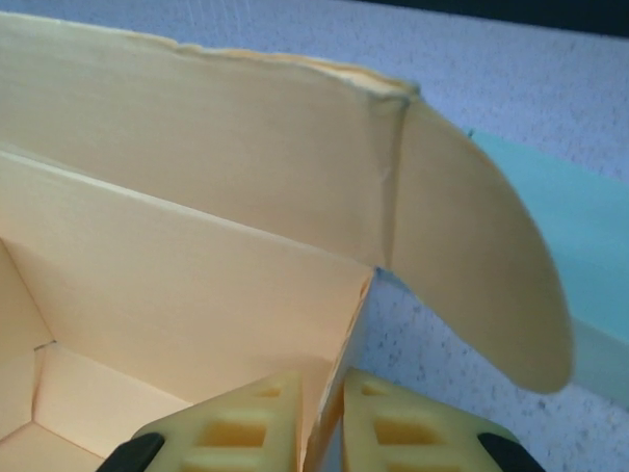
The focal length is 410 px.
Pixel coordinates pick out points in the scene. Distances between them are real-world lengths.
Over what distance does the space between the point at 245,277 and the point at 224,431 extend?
39 millimetres

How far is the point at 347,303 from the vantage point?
0.305 ft

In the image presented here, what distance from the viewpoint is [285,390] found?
0.259 ft

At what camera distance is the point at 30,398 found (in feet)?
0.528

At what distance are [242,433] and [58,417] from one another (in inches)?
5.10

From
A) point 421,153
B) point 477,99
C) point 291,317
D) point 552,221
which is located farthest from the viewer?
point 477,99

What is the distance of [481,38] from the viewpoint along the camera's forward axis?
41.9 centimetres

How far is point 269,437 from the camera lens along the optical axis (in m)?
0.062

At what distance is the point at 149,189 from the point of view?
0.319 feet

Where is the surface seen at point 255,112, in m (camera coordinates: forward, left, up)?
(0.071, 0.010, 0.022)

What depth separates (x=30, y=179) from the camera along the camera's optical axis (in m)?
0.116

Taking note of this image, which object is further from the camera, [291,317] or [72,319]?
[72,319]

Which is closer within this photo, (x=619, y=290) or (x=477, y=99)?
(x=619, y=290)

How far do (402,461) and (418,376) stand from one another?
15.0 cm

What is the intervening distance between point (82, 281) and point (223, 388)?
0.061 metres

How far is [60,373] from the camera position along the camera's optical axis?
16.4cm

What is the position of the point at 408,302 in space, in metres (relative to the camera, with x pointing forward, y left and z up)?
(0.224, -0.051, -0.036)

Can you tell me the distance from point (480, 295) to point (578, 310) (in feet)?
0.449

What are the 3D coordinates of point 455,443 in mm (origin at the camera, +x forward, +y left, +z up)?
(60, -21, -31)

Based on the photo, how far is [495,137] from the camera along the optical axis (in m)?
0.250

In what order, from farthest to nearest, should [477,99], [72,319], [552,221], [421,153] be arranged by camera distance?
[477,99] > [552,221] > [72,319] > [421,153]

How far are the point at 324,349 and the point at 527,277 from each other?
58 mm

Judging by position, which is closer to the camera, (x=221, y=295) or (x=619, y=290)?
(x=221, y=295)
